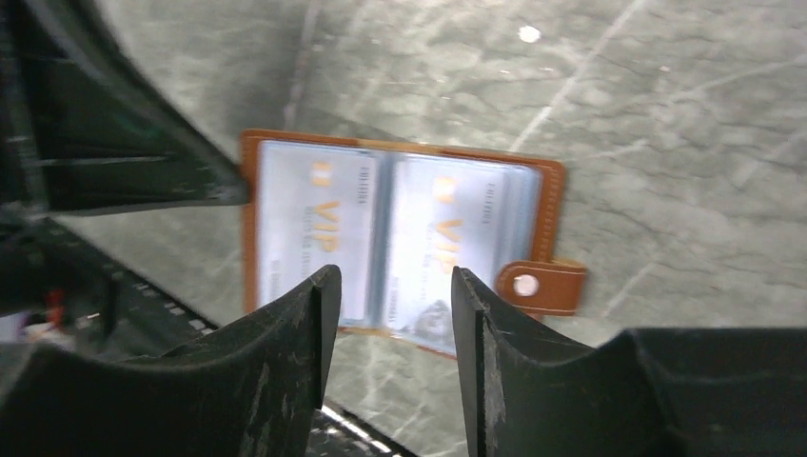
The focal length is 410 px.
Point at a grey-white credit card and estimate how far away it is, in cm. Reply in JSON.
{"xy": [318, 183], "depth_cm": 20.3}
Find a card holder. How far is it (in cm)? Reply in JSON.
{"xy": [422, 208], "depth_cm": 19.7}
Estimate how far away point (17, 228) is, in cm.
36.7
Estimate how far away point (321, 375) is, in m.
0.119
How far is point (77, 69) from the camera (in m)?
0.157
